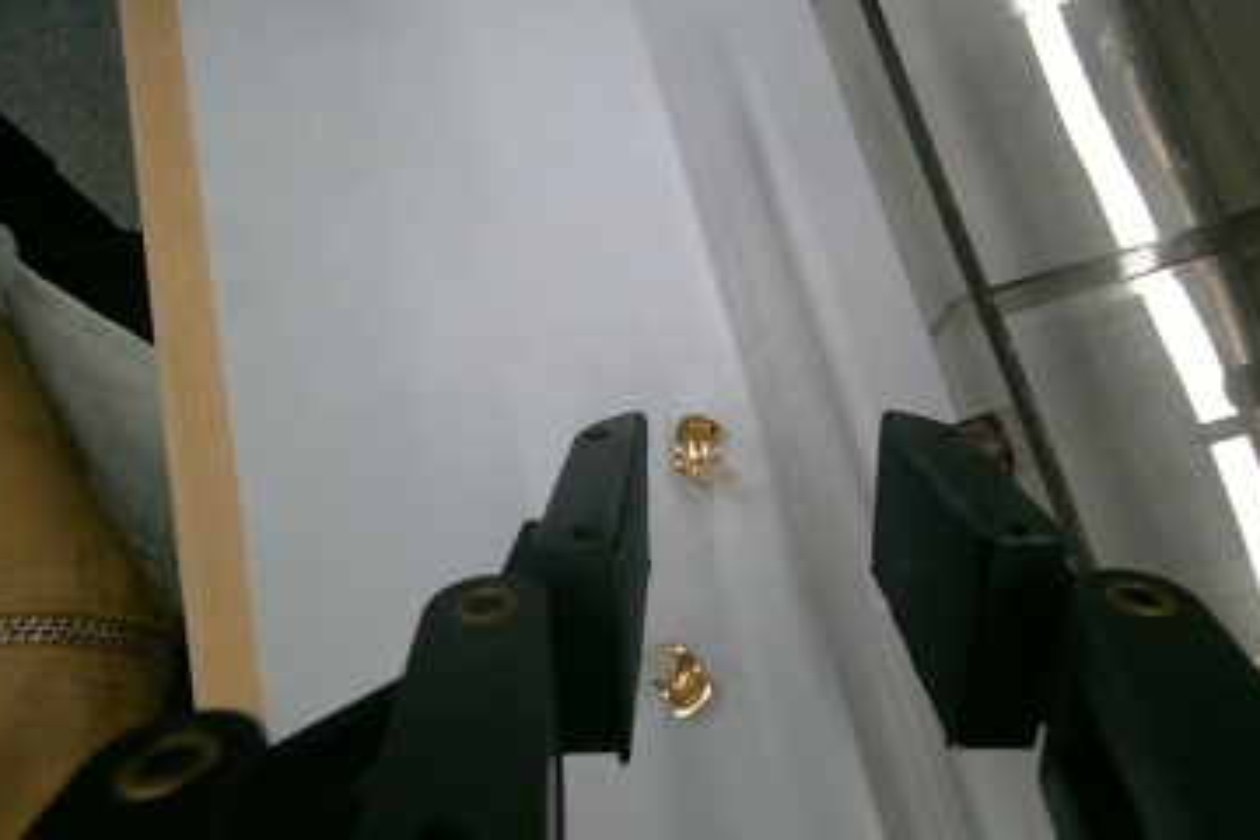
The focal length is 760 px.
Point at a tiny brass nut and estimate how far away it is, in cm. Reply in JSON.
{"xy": [677, 673], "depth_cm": 15.1}
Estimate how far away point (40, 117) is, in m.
0.88
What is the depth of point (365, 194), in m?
0.18
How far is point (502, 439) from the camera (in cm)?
16.5
